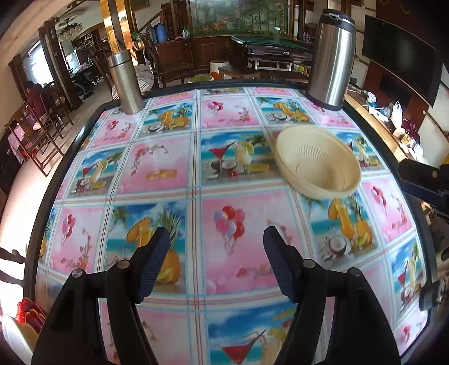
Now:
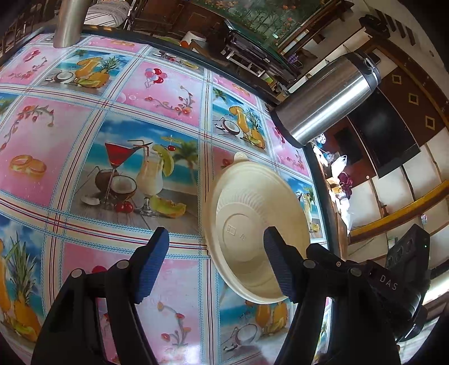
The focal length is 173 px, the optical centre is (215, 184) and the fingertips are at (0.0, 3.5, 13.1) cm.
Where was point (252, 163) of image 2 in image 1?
[293, 126]
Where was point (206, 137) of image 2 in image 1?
[266, 128]
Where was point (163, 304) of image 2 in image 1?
[270, 220]
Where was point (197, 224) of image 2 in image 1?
[279, 172]
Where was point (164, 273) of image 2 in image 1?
[266, 202]
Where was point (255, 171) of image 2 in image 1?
[298, 131]
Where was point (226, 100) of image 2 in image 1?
[268, 101]
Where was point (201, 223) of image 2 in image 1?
[281, 171]
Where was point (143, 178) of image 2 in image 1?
[238, 158]
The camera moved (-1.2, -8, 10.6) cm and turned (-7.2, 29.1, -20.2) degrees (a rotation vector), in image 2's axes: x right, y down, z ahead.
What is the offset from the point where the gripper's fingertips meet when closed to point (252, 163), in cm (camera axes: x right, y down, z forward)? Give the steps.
In image 1: (293, 126)
Lens distortion: significant, but it mostly cancels in the depth
With the camera's turn undone = (293, 126) rotated by (7.2, -29.1, 20.2) degrees = (221, 123)
Parallax in y = 123 - 163 = -40 px
Pixels from centre = 123 - 184 = -61 px
Depth = (focal length · move down - pixels from centre · move ahead) / parallax = (173 · (-8) - (-61) · 10.6) / (-40) = (-1384 - (-646.6)) / (-40) = -737.4 / (-40) = 18.4 cm
Right of the camera = (x - centre x) · depth / focal length = (252 - 215) · 18.4 / 173 = 3.9 cm
Down from the camera = (y - centre y) · depth / focal length = (163 - 184) · 18.4 / 173 = -2.2 cm
Offset = (right, down, depth) - fingertips = (3.9, -2.2, 18.4) - (0.0, 3.5, 13.1) = (3.9, -5.7, 5.3) cm
Is that point where the fingertips would close? no
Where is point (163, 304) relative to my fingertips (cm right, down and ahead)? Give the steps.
In image 1: (270, 220)
Lens distortion: too large to triangulate
Depth ≈ 11.7 cm
Right of the camera ≈ -4.5 cm
Down from the camera ≈ 10.3 cm
Offset = (right, down, depth) - fingertips = (-4.5, 10.3, 11.7) - (0.0, 3.5, 13.1) = (-4.5, 6.8, -1.4) cm
Is that point where the fingertips would close? no
